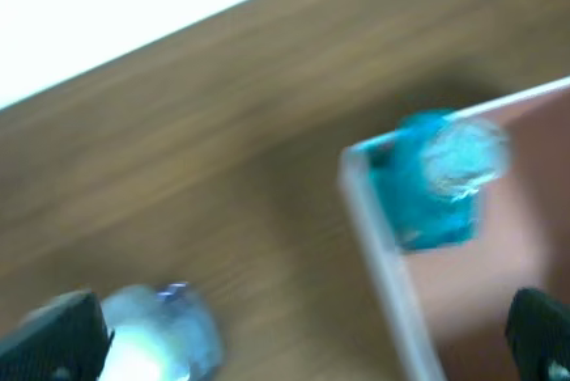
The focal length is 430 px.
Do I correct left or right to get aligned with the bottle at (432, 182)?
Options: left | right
right
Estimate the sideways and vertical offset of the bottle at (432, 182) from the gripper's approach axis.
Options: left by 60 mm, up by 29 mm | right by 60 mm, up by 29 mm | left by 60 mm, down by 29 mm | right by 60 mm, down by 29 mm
right by 60 mm, down by 29 mm
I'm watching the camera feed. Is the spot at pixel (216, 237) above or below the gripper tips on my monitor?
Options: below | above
above
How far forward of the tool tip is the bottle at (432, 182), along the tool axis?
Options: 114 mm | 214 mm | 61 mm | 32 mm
114 mm
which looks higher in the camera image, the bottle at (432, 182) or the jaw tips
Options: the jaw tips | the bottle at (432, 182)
the bottle at (432, 182)
